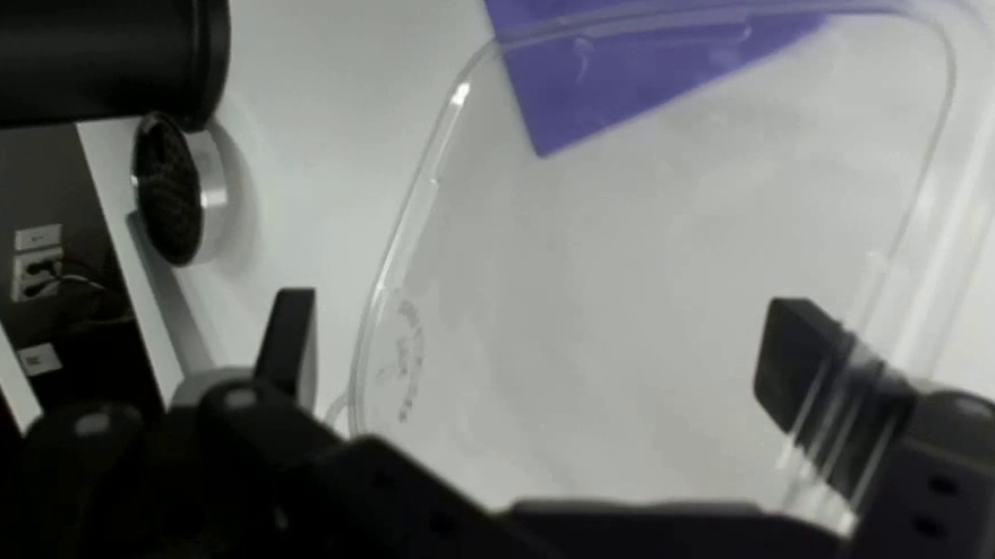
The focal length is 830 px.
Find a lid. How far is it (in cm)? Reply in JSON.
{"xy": [743, 148], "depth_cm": 24.9}
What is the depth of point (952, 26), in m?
0.202
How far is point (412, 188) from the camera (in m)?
0.365
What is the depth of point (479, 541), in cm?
8.1
